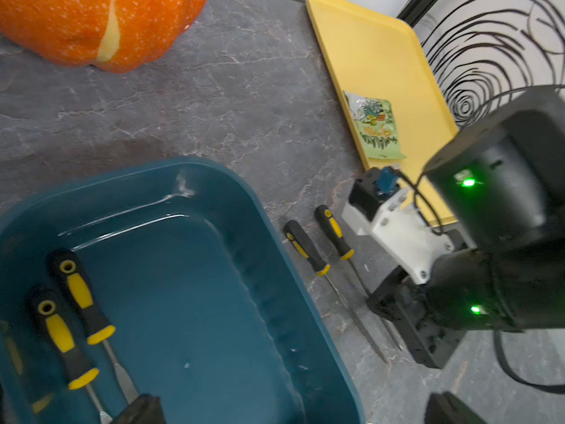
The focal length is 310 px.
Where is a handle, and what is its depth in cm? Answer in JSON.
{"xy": [64, 265], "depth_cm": 20.6}
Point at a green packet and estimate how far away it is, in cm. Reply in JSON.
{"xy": [372, 111], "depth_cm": 45.2}
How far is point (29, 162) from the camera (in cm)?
22.9
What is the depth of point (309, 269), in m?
0.322
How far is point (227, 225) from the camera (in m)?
0.262
